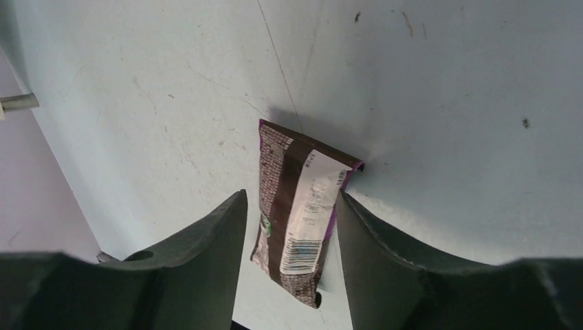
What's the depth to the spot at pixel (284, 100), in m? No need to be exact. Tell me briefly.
The distance from the camera to the spot at pixel (284, 100) is 0.16 m.
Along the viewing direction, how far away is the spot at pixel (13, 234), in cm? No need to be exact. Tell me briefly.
The camera sees the spot at pixel (13, 234) at a depth of 62 cm.
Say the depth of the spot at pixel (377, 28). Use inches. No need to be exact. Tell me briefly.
The distance between the lens and the spot at pixel (377, 28) is 5 in.
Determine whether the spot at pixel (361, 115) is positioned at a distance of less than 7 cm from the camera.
no
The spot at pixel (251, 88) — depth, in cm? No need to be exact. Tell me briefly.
Measured from the camera, the spot at pixel (251, 88) is 18 cm away.
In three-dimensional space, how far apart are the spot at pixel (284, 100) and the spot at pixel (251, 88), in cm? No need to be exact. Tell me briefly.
From the spot at pixel (284, 100) to the spot at pixel (251, 88) it is 3 cm.
